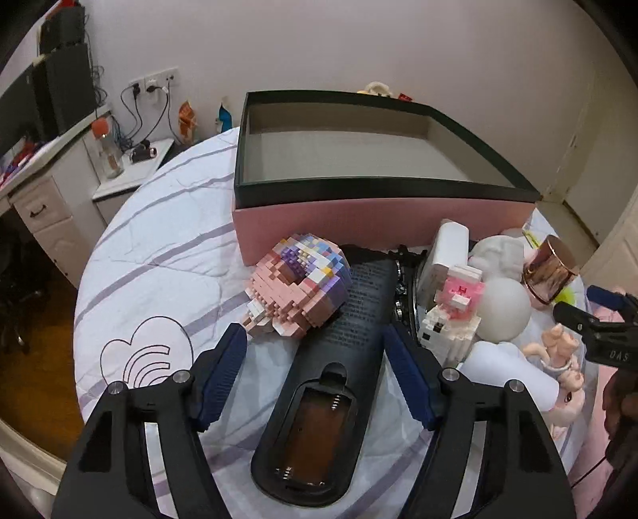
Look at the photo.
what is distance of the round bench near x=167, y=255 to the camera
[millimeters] 152 mm
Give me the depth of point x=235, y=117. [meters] 0.951 m
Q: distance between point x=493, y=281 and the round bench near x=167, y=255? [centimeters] 21.7 cm
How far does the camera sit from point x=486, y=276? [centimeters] 12.9 cm
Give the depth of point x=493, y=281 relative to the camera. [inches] 4.8 in
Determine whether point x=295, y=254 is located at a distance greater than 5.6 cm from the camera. yep
